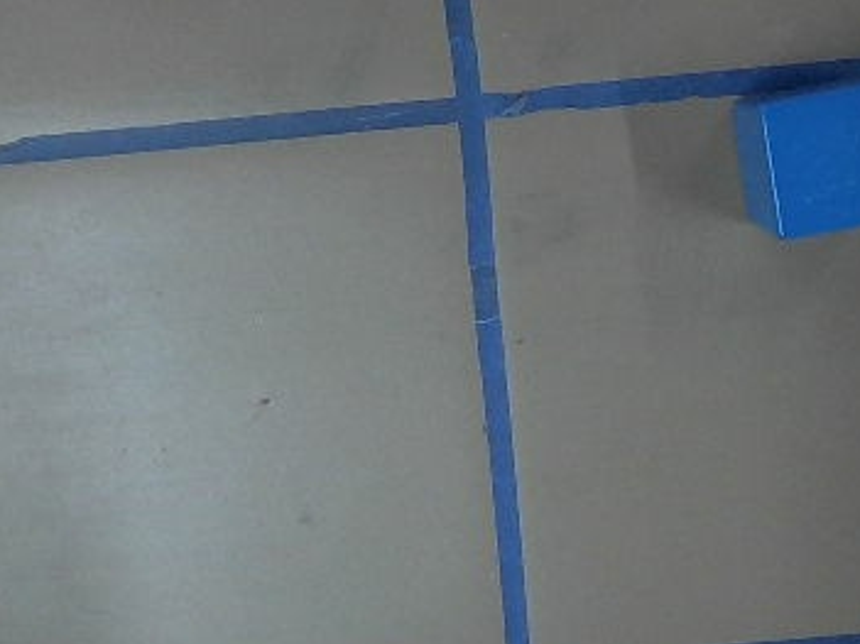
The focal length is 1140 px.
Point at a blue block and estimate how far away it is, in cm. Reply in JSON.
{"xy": [826, 155], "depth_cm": 39.7}
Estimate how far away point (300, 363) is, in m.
0.46
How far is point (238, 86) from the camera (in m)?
0.44
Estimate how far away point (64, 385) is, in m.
0.46
